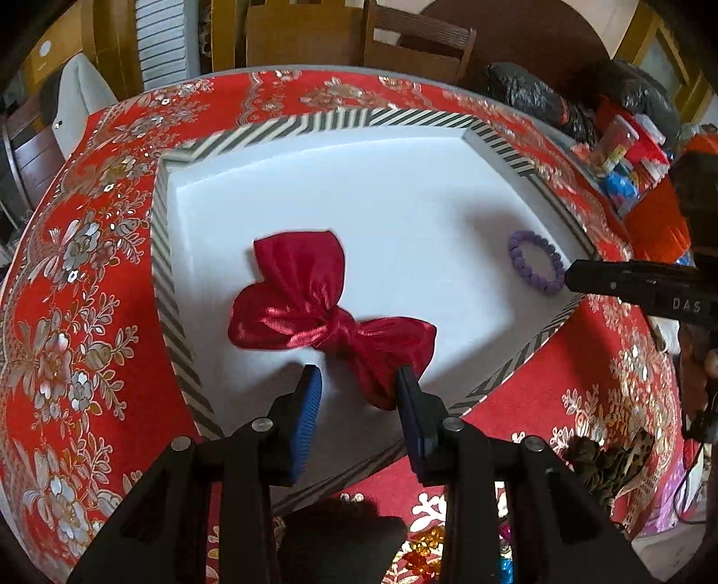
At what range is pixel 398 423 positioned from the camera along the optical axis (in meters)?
0.13

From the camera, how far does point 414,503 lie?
4.47 inches

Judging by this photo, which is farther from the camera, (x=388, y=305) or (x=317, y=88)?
(x=317, y=88)

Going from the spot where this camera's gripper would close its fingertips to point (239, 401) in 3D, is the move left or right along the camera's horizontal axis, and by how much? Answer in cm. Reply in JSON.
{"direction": "left", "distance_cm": 5.9}

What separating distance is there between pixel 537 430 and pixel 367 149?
268 millimetres

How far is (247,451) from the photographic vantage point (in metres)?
0.06

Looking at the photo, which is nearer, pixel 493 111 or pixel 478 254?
pixel 478 254

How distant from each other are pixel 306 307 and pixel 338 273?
0.03 metres

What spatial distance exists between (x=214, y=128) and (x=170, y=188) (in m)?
0.12

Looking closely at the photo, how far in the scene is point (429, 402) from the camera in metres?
0.09

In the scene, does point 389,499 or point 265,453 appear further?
point 389,499

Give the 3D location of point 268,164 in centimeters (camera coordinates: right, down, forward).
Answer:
(-7.5, -11.3, 19.9)

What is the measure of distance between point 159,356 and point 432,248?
0.618ft

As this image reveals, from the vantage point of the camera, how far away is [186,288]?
140 millimetres

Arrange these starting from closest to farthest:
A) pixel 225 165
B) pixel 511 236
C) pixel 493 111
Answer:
1. pixel 225 165
2. pixel 511 236
3. pixel 493 111

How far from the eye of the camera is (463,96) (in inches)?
15.81

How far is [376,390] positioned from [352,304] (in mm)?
55

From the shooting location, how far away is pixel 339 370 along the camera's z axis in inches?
5.45

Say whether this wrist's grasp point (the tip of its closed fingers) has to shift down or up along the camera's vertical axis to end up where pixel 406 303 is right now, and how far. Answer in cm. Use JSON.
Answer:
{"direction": "up", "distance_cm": 3.4}

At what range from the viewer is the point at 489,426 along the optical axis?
0.452ft

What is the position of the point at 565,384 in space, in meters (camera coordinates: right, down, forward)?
(0.157, 0.063, 0.160)

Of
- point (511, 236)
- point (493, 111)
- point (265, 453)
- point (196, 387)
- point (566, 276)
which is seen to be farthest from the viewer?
point (493, 111)

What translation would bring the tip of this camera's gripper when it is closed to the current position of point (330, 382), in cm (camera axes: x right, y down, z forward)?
(-1.4, 0.6, 0.4)

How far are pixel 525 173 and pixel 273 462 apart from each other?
32.5 cm

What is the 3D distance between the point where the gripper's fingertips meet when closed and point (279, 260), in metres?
0.07

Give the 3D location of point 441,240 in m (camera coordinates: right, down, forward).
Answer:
(0.060, -0.045, 0.193)

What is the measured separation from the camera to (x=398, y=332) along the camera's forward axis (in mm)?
132
